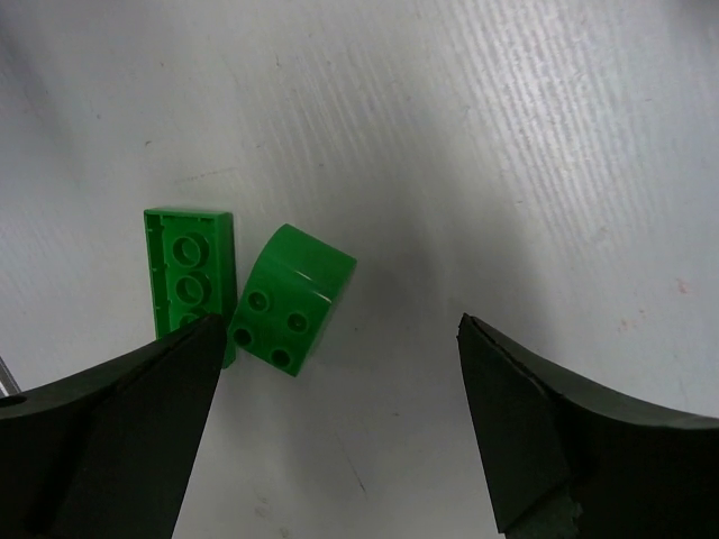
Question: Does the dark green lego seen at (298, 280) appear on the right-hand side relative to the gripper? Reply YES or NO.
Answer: NO

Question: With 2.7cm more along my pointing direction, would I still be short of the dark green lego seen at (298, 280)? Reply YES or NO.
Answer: NO

